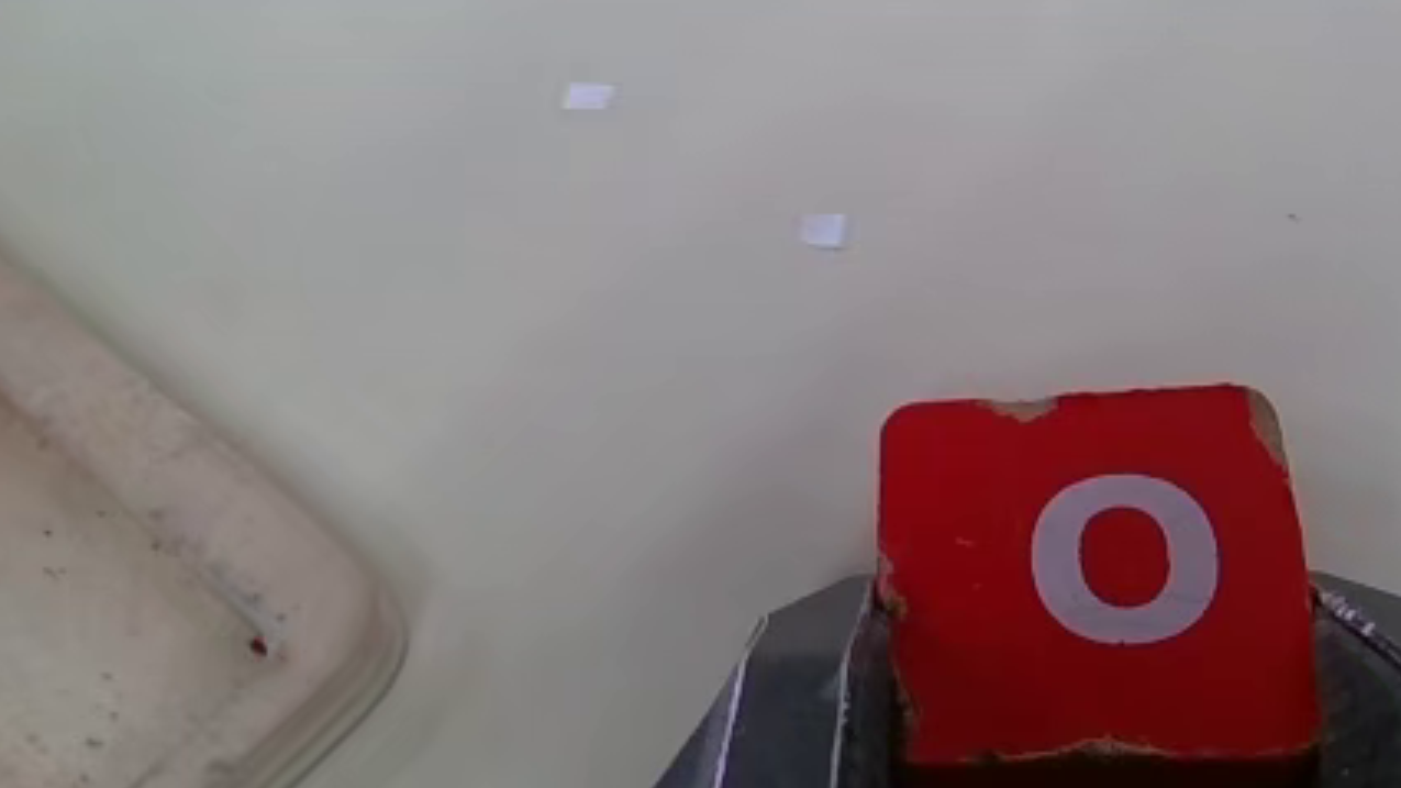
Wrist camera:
**Edge to edge, how wide is the red block, in centimeters? Tell me briefly.**
Around 3.0 centimeters across.

**Range to the red block, in centimeters? Answer in a sentence.**
It's roughly 9.4 centimeters from the lens.

